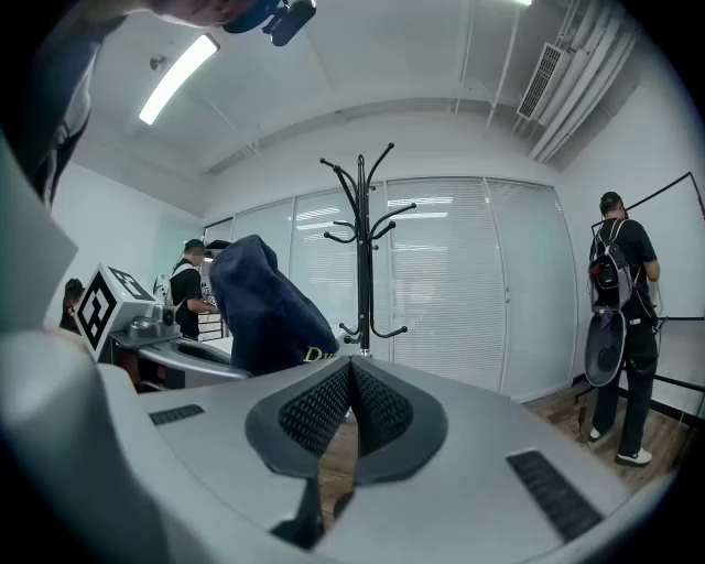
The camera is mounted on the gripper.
Looking at this photo, is the spot at (312, 252) farther from the camera than the spot at (445, 314)? Return a boolean. true
Tell me how far into the scene the spot at (386, 237) sits, measured from the camera. The camera is 1.52 m from the spot at (386, 237).
What's the range from the camera to the spot at (266, 194)? It's 1.94 m away.
Give the depth of the spot at (344, 183) relative to the camera. Its depth is about 0.44 m.
The spot at (396, 170) — depth? 1.55 m from the camera.
What's the camera depth reading for the spot at (447, 232)? 1.39 m or so.
